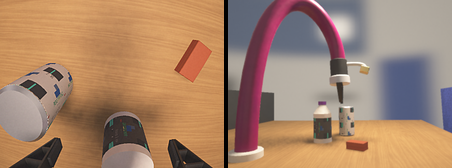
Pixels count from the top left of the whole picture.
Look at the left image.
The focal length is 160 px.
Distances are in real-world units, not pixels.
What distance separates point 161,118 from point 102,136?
11.3 centimetres

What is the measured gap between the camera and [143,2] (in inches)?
8.80

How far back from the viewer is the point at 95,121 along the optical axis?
0.282m

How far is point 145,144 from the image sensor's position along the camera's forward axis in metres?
0.204

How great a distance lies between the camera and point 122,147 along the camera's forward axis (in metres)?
0.185

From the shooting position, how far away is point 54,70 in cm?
21.5

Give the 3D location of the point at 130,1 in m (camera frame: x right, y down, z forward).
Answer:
(0.026, -0.123, 0.223)

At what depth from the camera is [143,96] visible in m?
0.268

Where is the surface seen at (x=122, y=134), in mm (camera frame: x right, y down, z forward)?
(14, 67, 212)

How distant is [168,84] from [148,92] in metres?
0.036

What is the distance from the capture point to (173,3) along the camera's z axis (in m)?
0.222

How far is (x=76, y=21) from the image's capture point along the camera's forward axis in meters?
0.233
